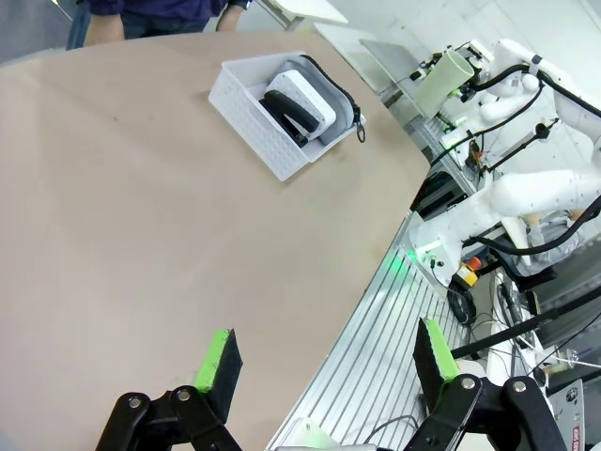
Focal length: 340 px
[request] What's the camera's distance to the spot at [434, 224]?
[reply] 100.4 centimetres
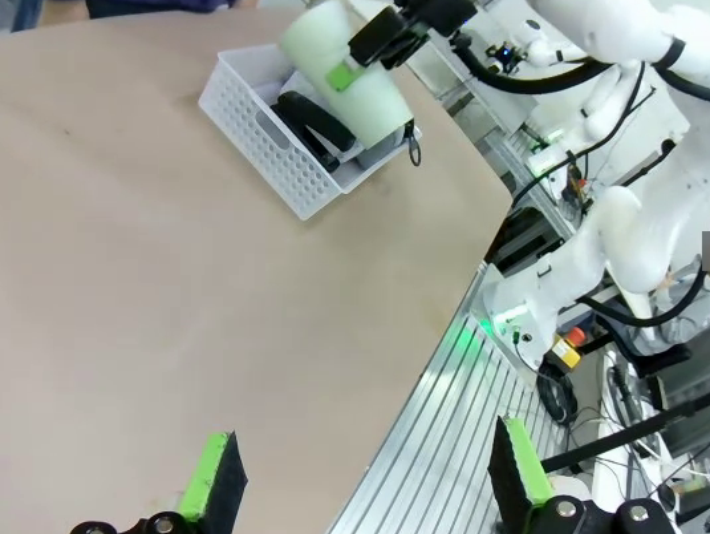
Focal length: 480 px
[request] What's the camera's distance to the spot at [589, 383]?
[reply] 109.3 centimetres
